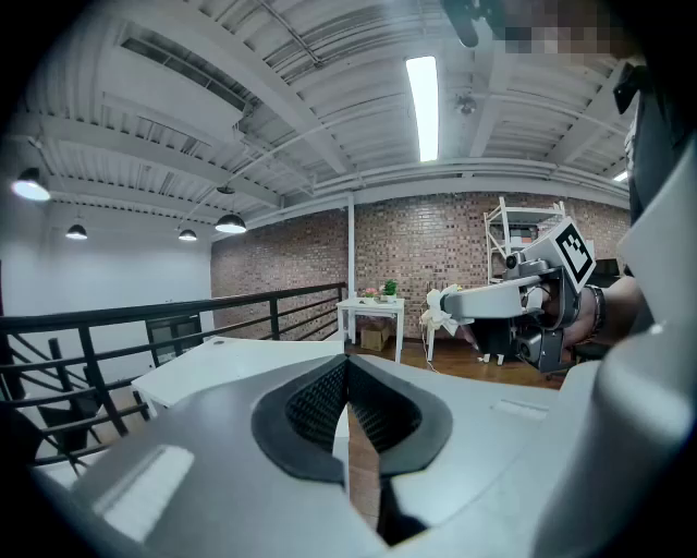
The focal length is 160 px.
I'd like to know which is nearer the camera: the surface at [259, 311] or the surface at [466, 346].
The surface at [466, 346], it seems.

If I'm looking through this camera, how far away is the surface at [358, 146]?
The surface at [358, 146] sits about 1.94 m away.

Given the surface at [400, 300] and the surface at [223, 208], return the one closer to the camera.
The surface at [400, 300] is closest.

From where this photo was taken, how far away is the surface at [345, 346]?
2.48 m or so.

please estimate depth for the surface at [257, 264]
Estimated at 3.77 m.

